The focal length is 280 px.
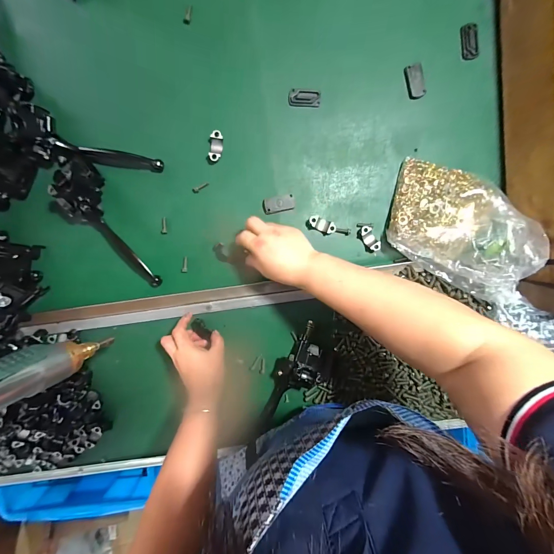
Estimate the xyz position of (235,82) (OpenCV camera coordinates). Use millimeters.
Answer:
(-65, -306, 440)

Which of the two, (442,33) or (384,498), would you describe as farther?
(442,33)

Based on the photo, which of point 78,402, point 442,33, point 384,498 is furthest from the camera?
point 78,402

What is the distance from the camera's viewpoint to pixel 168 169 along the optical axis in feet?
1.462

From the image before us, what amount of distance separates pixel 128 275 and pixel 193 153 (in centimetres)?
22.3

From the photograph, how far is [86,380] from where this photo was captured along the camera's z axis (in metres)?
0.485

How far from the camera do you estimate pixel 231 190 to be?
0.445 m

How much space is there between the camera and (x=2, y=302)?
41.8 centimetres

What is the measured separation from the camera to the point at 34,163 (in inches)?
17.29

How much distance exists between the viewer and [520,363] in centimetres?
21.7

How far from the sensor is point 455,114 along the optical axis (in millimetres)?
439

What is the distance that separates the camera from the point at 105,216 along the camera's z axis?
0.443 metres

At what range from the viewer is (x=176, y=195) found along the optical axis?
1.478 ft

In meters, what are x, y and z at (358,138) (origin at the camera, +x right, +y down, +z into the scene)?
(0.130, -0.220, 0.445)

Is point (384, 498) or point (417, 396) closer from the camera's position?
point (384, 498)

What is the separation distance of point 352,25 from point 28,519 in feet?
4.142

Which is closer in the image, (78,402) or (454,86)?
(454,86)

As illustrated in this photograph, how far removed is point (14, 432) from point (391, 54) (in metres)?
0.869

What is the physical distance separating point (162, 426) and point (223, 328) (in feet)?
0.708

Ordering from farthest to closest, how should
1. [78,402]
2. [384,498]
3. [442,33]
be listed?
[78,402], [442,33], [384,498]

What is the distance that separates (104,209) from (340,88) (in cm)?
42.6

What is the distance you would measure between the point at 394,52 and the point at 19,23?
0.576 metres

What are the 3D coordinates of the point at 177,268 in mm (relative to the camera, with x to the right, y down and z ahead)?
(-165, -14, 461)
